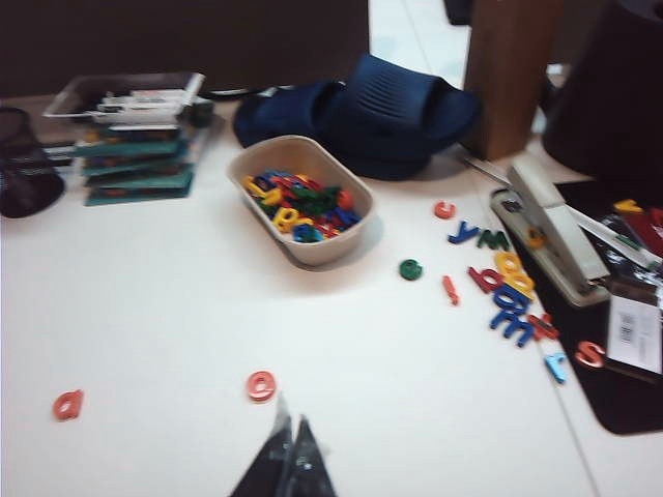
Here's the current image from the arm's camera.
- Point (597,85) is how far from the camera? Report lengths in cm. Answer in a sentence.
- The camera is 51.1 cm from point (597,85).
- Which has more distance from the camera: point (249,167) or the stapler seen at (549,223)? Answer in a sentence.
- That would be point (249,167).
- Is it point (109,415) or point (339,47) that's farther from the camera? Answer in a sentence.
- Point (339,47) is the farther one.
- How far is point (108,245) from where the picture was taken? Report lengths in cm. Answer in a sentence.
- The depth is 52.7 cm.
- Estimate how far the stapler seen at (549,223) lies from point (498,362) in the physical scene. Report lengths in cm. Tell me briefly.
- Best guess: 14.4 cm.
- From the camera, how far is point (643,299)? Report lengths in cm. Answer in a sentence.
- It's about 41.4 cm away.
